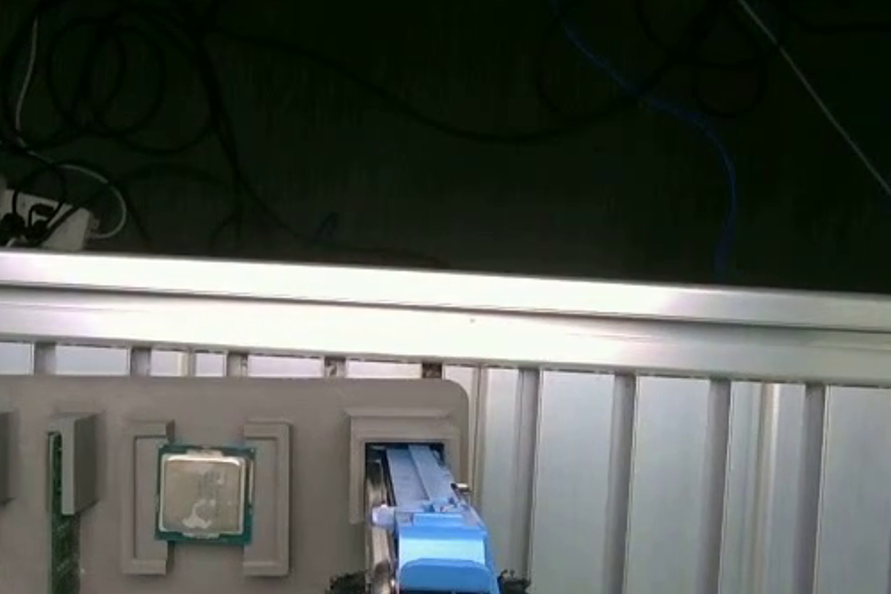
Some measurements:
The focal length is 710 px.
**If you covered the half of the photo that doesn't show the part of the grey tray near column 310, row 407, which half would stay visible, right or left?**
left

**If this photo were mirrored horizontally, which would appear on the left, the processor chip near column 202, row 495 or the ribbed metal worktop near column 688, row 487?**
the ribbed metal worktop

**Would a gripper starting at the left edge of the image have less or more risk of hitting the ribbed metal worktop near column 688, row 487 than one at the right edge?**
less

